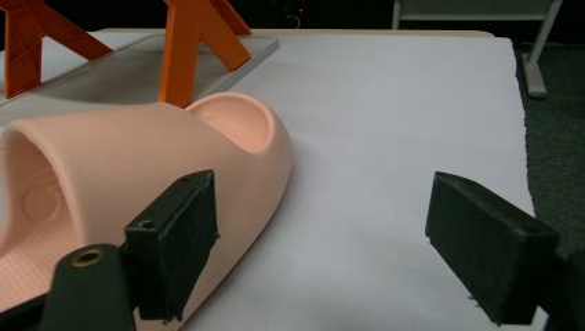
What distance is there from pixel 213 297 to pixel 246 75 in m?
0.257

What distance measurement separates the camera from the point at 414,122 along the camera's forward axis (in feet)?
0.758

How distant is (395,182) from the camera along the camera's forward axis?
18.4cm

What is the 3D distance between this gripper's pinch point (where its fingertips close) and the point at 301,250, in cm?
5.7

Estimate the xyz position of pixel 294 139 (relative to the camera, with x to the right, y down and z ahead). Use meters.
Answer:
(0.002, -0.020, 0.232)

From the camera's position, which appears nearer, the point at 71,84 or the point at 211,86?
the point at 211,86

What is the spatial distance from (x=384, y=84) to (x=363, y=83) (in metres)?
0.020

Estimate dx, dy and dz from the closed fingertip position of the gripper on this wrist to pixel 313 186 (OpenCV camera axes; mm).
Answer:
(5, 7, 78)

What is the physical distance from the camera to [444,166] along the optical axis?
190 mm

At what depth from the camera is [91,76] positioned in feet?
1.215

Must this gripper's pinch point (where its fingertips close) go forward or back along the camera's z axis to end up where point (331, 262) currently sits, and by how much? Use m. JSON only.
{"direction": "forward", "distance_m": 0.036}

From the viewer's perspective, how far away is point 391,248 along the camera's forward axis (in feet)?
0.492

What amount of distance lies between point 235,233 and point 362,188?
84 millimetres

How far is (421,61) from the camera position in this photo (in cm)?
31.3

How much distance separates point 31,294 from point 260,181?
0.112m

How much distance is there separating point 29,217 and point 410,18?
205.0cm

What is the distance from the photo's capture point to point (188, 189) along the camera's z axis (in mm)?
82

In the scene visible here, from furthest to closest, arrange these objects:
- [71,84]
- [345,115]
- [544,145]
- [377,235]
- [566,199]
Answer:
[544,145]
[566,199]
[71,84]
[345,115]
[377,235]

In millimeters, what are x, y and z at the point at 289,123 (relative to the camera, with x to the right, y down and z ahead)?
(-3, -35, 250)

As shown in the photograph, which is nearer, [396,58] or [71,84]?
[396,58]

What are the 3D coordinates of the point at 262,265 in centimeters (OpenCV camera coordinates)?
(-1.5, 5.1, 15.1)

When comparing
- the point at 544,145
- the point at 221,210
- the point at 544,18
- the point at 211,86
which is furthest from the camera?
the point at 544,18

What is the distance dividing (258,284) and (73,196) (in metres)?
0.086

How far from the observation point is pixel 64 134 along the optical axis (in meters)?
0.111

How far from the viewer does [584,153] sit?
110.9cm

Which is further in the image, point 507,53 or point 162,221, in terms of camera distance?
point 507,53

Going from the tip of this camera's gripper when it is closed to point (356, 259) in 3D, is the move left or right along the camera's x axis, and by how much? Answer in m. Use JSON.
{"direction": "right", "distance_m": 0.023}
